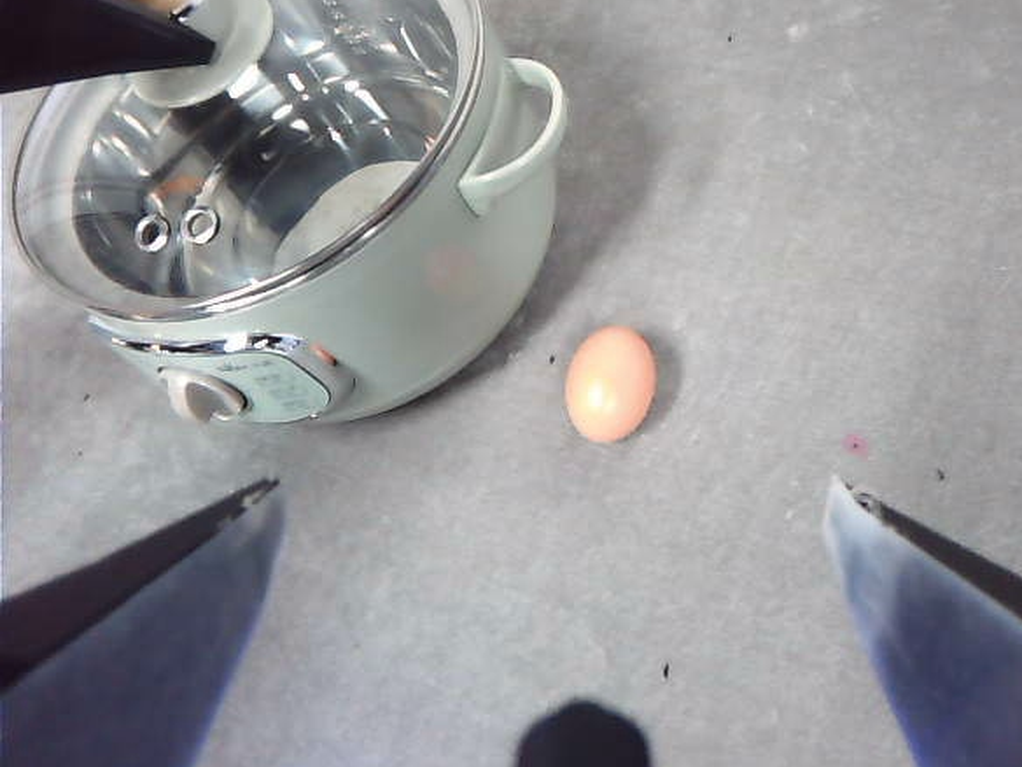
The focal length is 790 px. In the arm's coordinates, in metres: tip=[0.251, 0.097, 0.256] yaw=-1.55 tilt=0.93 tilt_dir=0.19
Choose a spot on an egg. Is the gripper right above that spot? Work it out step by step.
Egg: pixel (611, 382)
Going straight down, the gripper lands at: (694, 691)
Gap right in the image: about -0.025 m
Gap up in the image: about 0.129 m
Image right, in the arm's axes = (cos(yaw), sin(yaw)) = (cos(-1.55), sin(-1.55)) = (0.021, -1.000)
Image up, in the arm's axes = (-sin(yaw), cos(yaw)) = (1.000, 0.021)
Move = gap right * image right + gap up * image up = -0.025 * (0.021, -1.000) + 0.129 * (1.000, 0.021) = (0.128, 0.028) m
Target = tip + move = (0.251, 0.097) + (0.128, 0.028) = (0.379, 0.125) m
Distance to move = sqrt(0.128^2 + 0.028^2) = 0.131 m
Lined up (within 0.02 m)? 0.131 >= 0.02, so no
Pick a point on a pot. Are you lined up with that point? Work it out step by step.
Pot: pixel (440, 281)
Going straight down, the gripper lands at: (694, 691)
Gap right in the image: about -0.094 m
Gap up in the image: about 0.161 m
Image right, in the arm's axes = (cos(yaw), sin(yaw)) = (cos(-1.55), sin(-1.55)) = (0.021, -1.000)
Image up, in the arm's axes = (-sin(yaw), cos(yaw)) = (1.000, 0.021)
Move = gap right * image right + gap up * image up = -0.094 * (0.021, -1.000) + 0.161 * (1.000, 0.021) = (0.159, 0.097) m
Target = tip + move = (0.251, 0.097) + (0.159, 0.097) = (0.410, 0.194) m
Distance to move = sqrt(0.159^2 + 0.097^2) = 0.186 m
Lined up (within 0.02 m)? 0.186 >= 0.02, so no
